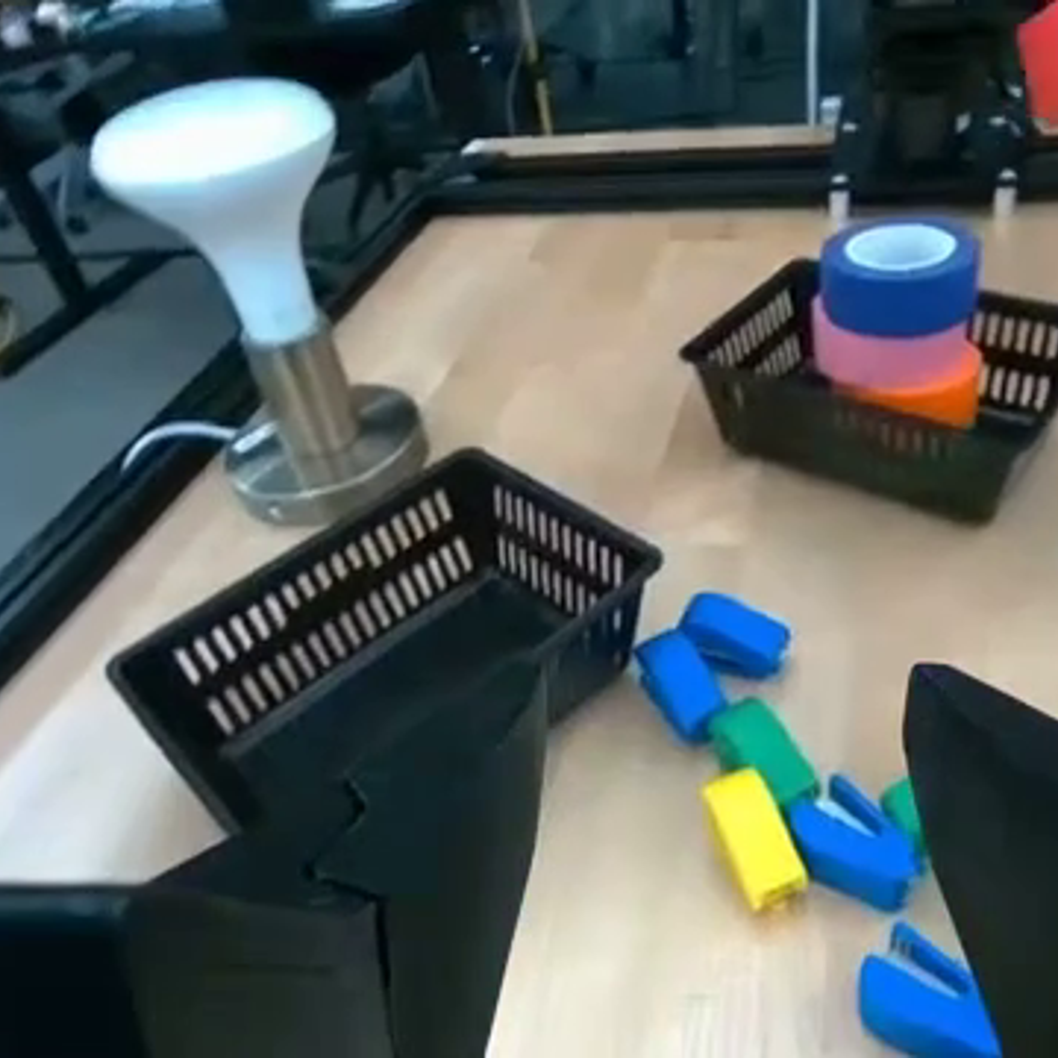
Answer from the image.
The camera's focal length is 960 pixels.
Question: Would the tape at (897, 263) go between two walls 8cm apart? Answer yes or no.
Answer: Yes.

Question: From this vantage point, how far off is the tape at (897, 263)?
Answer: Roughly 36.6cm.

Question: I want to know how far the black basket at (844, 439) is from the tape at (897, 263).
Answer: Roughly 7.4cm.

